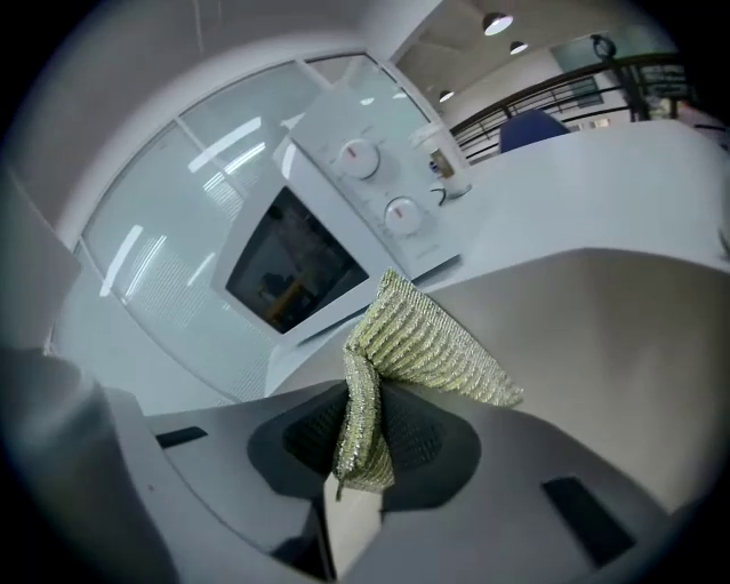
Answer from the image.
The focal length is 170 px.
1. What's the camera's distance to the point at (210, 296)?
32.5 in.
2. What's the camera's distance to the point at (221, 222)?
33.3 in.
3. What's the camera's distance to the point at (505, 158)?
13.3 in.
